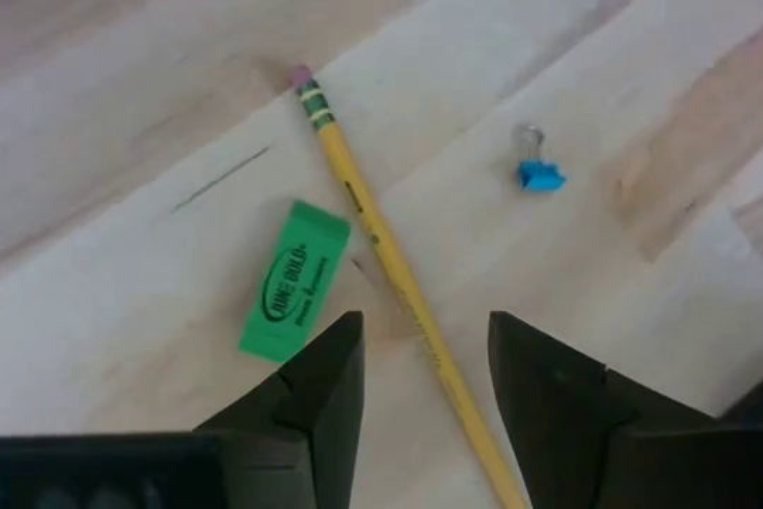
In this image, is the green eraser narrower than 3.9 centimetres?
Answer: yep
Please estimate the real-world length of the green eraser, taking its longest visible dimension.
Answer: The longest visible dimension of the green eraser is 4.8 centimetres.
Between the yellow pencil at column 390, row 265 and the small blue binder clip at column 540, row 173, what's the distance?
Answer: The direct distance between the yellow pencil and the small blue binder clip works out to 6.3 centimetres.
farther from camera: the green eraser or the small blue binder clip?
Answer: Of the green eraser and the small blue binder clip, the one with the larger depth is the small blue binder clip.
